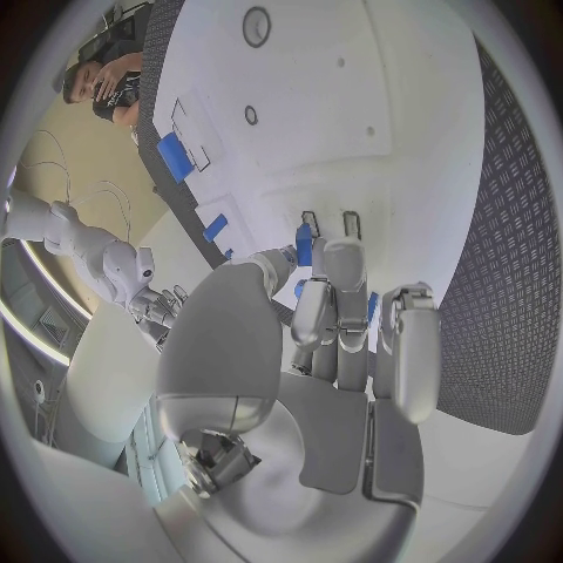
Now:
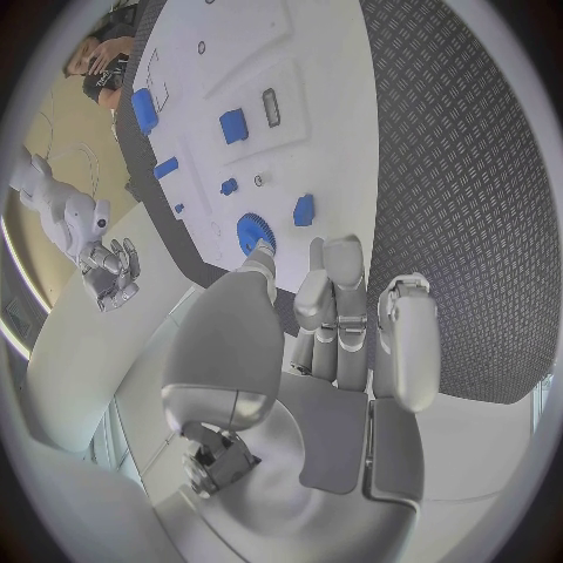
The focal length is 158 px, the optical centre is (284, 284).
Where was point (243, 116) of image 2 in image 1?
[315, 217]
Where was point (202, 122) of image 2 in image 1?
[256, 193]
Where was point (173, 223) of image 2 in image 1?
[215, 248]
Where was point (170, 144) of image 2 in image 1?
[212, 194]
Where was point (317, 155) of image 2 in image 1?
[390, 274]
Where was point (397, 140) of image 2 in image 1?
[463, 280]
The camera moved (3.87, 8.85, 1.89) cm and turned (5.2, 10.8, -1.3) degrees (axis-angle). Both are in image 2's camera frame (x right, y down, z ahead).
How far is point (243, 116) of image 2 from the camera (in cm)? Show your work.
Same point in image 1: (315, 217)
Lens distortion: too large to triangulate
Estimated depth ≈ 10.8 cm
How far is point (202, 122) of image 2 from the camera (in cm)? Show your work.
Same point in image 1: (256, 193)
Lens distortion: too large to triangulate
Estimated depth ≈ 13.3 cm
